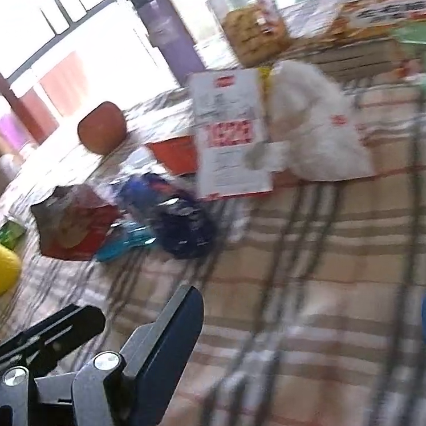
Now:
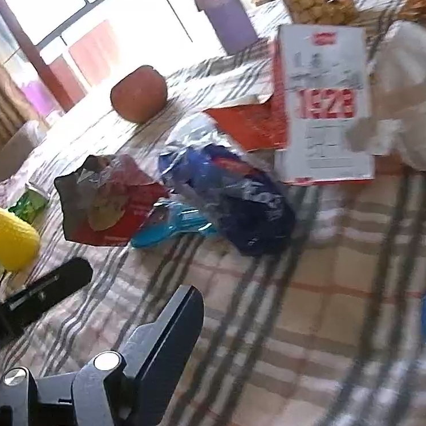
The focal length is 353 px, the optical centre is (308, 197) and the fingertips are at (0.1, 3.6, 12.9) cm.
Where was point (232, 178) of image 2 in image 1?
[163, 198]
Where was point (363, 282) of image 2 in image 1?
[260, 272]
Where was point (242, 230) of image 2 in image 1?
[171, 238]
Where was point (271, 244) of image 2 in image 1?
[197, 250]
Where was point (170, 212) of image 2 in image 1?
[124, 230]
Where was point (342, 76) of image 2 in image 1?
[241, 110]
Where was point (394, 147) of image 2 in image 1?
[287, 164]
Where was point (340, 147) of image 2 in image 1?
[241, 167]
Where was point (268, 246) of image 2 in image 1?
[196, 251]
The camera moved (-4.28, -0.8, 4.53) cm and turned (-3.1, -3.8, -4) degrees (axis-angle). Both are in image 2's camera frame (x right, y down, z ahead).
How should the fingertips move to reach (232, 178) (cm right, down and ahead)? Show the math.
Match in image 1: (163, 198)
Lens distortion: too large to triangulate
Depth by eye ≈ 18.4 cm
Right of the camera = (x − centre x) × depth / focal length = (232 − 308) × 18.4 / 353 = -4.0 cm
Down from the camera = (y − centre y) × depth / focal length = (178 − 197) × 18.4 / 353 = -1.0 cm
From the fingertips = (right, down, depth) − fingertips = (-4.0, -1.0, 18.4) − (0.1, 3.6, 12.9) = (-4.1, -4.6, 5.5) cm
Between the fingers? no
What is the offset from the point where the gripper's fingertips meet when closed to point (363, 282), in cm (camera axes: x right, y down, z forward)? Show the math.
Match in image 1: (260, 272)
Lens distortion: small
Without the rotation = (260, 272) rotated by (3.1, 3.8, 4) degrees = (280, 249)
Disparity in x = 280 − 363 = -83 px
Pixels from centre = 280 − 308 = -28 px
Depth = (focal length × move right − pixels from centre × move ahead) / disparity = (353 × (-4.28) − (-28) × 4.53) / (-83) = (-1510.84 − (-126.84)) / (-83) = -1384 / (-83) = 16.7 cm
Right of the camera ≈ 2.7 cm
Down from the camera ≈ 4.1 cm
From the fingertips = (right, down, depth) − fingertips = (2.7, 4.1, 16.7) − (0.1, 3.6, 12.9) = (2.6, 0.5, 3.8) cm
Between the fingers? no
